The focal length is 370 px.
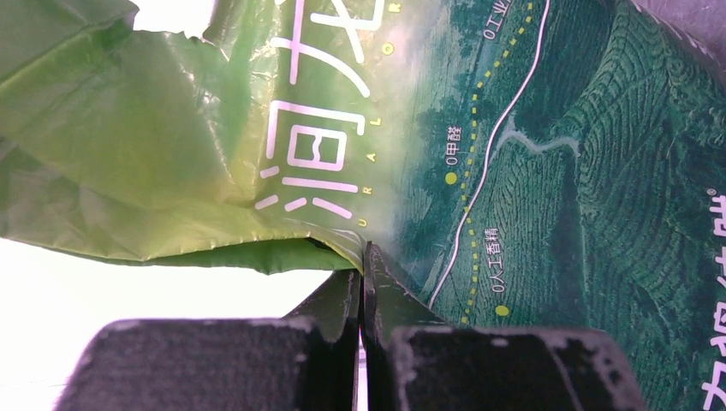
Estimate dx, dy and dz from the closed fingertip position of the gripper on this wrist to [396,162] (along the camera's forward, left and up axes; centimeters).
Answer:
(0.0, -1.3, 3.6)

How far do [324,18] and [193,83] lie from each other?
0.06 metres

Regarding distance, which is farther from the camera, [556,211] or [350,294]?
[556,211]

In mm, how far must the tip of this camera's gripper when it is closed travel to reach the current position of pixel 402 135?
50

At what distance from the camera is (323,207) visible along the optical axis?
5.75 inches

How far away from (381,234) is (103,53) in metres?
0.13

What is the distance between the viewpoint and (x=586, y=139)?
0.15m

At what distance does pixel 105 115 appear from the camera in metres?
0.14

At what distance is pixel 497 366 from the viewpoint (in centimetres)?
3.1

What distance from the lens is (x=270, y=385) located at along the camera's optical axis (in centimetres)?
3.0

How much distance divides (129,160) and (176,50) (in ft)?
0.16

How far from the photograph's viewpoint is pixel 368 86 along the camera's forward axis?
0.15 metres

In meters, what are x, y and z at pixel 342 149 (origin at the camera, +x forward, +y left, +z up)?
(0.148, 0.010, 0.023)

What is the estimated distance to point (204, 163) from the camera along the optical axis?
0.474 feet

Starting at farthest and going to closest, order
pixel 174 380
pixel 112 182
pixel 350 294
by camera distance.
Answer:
pixel 112 182 > pixel 350 294 > pixel 174 380

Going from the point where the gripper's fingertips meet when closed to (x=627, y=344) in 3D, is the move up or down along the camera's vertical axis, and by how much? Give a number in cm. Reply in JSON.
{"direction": "down", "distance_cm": 3.3}

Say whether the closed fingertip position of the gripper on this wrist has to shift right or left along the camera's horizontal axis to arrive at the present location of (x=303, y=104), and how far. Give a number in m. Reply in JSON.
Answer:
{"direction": "left", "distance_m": 0.024}

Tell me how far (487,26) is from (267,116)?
97mm

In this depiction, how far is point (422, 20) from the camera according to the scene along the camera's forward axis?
15.2cm

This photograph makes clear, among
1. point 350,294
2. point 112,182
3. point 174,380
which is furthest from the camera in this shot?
point 112,182

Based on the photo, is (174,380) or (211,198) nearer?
(174,380)

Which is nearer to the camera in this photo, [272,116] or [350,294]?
[350,294]

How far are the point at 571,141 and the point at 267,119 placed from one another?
0.12m

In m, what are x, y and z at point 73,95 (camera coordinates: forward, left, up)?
(0.136, 0.110, 0.041)

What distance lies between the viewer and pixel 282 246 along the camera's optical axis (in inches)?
5.44

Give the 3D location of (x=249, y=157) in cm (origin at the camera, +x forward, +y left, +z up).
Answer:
(14.5, 4.7, 1.9)

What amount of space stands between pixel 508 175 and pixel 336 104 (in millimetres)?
75
